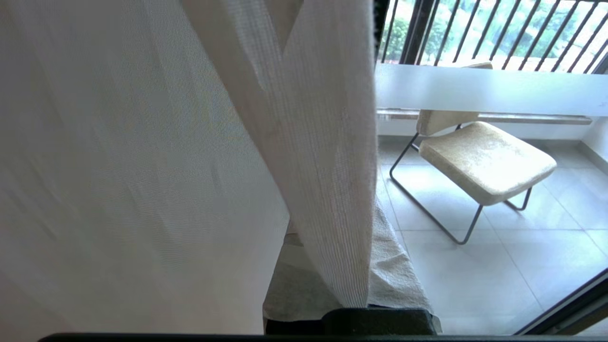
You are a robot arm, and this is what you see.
**Question:** Under 1 meter from the camera, the point at (447, 58)?
(A) Yes
(B) No
**Answer:** (B) No

